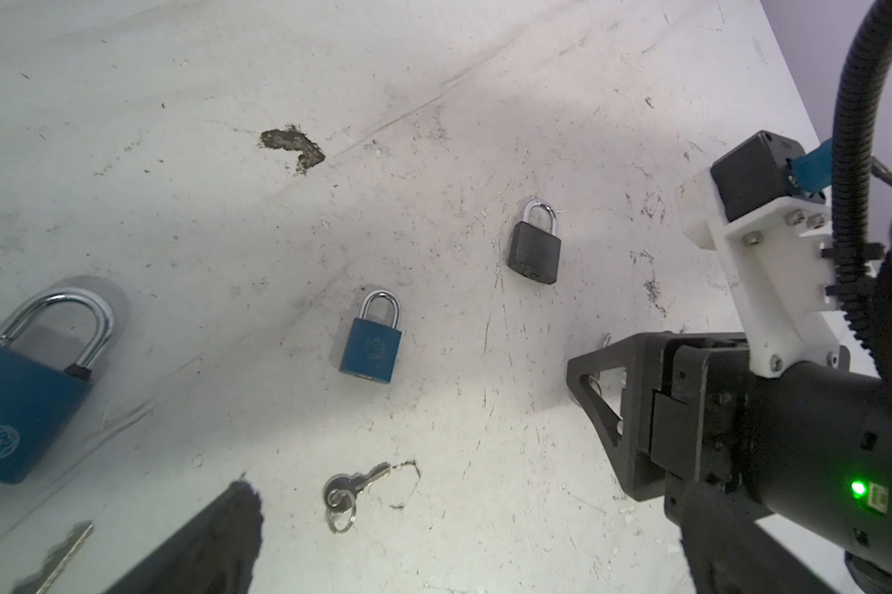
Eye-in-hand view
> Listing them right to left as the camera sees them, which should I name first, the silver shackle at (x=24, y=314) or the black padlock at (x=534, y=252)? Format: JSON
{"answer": "the black padlock"}
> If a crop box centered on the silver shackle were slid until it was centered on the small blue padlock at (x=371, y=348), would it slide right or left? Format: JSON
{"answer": "right"}
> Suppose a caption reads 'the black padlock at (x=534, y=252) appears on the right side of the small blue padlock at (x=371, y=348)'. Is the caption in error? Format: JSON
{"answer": "no"}
